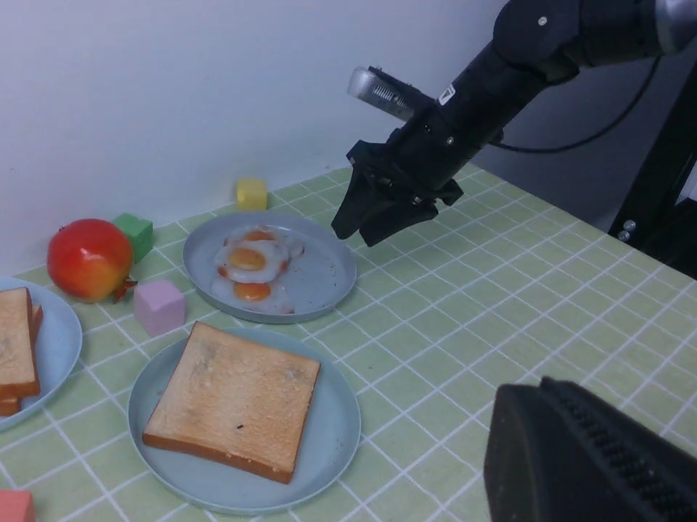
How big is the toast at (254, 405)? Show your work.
Physical size ≈ 11.3 cm
Edge pixels: (169, 382), (305, 420)
Apparent size = √((305 - 169)² + (420 - 382)²) = 141 px
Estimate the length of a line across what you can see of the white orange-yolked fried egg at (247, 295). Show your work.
Physical size ≈ 8.5 cm
Edge pixels: (211, 292), (290, 299)
Apparent size = √((290 - 211)² + (299 - 292)²) = 79 px
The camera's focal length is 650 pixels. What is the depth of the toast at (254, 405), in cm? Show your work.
Distance from the camera = focal length · physical size / apparent size = 650 · 11.3 / 141 = 52.1 cm
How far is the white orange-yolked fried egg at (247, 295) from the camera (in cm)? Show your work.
Distance from the camera = focal length · physical size / apparent size = 650 · 8.5 / 79 = 69.9 cm
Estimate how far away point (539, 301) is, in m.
0.783
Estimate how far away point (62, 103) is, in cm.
59.5
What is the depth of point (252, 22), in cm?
69.8
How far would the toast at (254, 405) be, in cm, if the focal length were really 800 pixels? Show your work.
Distance from the camera = focal length · physical size / apparent size = 800 · 11.3 / 141 = 64.1 cm
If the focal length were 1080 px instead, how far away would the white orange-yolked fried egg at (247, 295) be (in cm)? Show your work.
Distance from the camera = focal length · physical size / apparent size = 1080 · 8.5 / 79 = 116.2 cm
